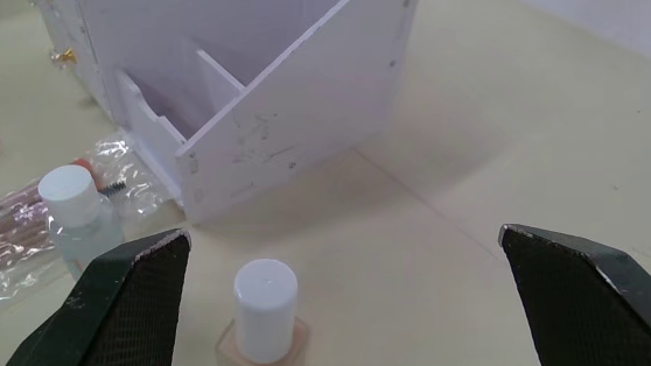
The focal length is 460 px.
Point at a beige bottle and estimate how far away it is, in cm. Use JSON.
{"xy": [260, 350], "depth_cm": 18.5}
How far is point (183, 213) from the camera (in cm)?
32.2
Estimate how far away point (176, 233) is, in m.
0.095
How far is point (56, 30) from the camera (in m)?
0.380
